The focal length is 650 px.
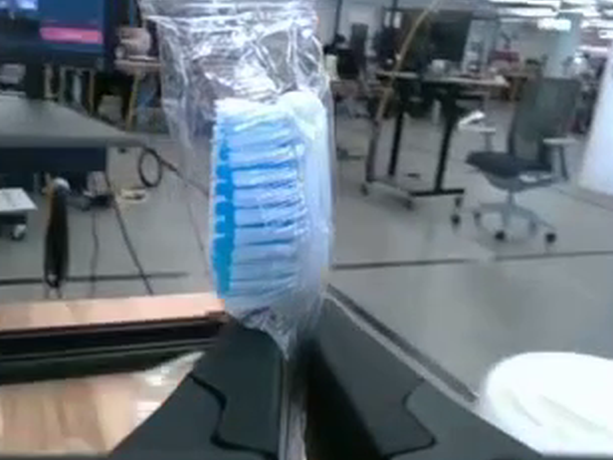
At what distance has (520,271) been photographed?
3.95 m

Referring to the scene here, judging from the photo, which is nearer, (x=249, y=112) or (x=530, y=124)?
(x=249, y=112)

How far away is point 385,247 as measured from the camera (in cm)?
400.2

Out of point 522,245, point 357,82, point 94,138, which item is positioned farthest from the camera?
point 357,82

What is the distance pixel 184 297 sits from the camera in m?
0.80

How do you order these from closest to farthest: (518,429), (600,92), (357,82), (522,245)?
1. (518,429)
2. (522,245)
3. (357,82)
4. (600,92)

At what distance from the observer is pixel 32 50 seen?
0.94 m

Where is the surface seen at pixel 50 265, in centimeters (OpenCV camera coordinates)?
(-60.1, 8.4, 145.9)

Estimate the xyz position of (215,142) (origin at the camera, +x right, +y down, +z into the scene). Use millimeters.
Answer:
(-13, -13, 92)

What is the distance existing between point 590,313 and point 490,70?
9.299ft

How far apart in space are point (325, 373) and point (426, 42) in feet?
17.41

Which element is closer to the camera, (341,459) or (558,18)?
(341,459)

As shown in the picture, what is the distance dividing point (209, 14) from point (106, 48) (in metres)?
0.82

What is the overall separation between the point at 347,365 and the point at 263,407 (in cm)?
1.5

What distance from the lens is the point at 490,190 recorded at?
538.6 cm

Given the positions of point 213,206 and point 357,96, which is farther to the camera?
point 357,96

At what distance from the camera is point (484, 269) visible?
3.89 m

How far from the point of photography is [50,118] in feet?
3.85

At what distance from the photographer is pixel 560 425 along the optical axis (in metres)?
0.24

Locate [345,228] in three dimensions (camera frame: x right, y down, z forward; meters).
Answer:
(0.240, -0.016, 4.303)

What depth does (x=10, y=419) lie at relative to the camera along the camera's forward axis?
526 mm

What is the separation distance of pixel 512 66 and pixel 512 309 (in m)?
3.13

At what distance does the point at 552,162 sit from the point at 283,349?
462.2cm
